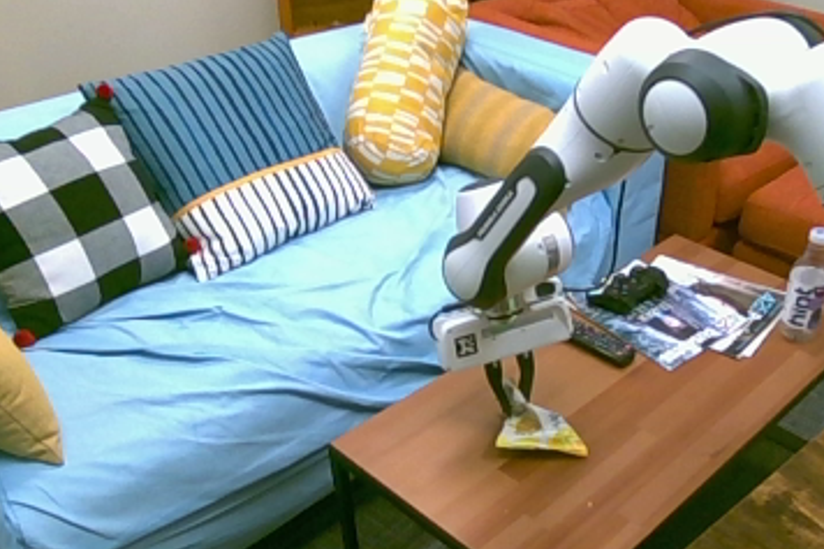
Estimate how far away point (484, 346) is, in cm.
129.6
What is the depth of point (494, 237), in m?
1.072
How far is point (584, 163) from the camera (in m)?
0.989
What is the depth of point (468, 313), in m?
1.286
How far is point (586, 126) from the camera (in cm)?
97.1
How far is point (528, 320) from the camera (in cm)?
131.0
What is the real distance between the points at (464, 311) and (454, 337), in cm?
3.9
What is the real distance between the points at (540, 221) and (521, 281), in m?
0.120
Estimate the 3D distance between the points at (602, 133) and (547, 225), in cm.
21.7
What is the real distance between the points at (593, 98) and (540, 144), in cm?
8.4
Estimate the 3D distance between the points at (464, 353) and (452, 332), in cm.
3.7
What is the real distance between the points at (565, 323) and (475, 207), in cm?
23.2
